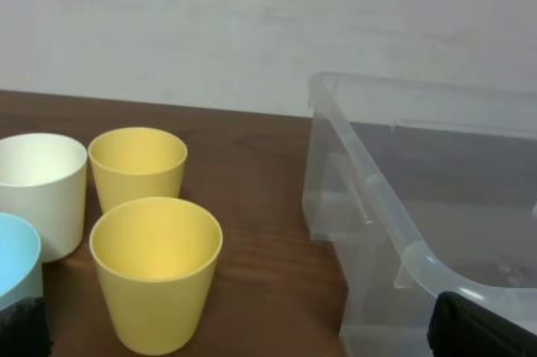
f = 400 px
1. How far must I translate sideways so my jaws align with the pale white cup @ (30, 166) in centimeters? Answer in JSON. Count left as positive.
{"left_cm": 16.4}
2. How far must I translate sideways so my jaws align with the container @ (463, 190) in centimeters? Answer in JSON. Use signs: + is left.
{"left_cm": -26.0}
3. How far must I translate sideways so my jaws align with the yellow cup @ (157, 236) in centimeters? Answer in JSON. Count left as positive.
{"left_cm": 5.1}
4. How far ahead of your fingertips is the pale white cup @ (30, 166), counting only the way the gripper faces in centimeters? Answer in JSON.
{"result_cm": 22.3}
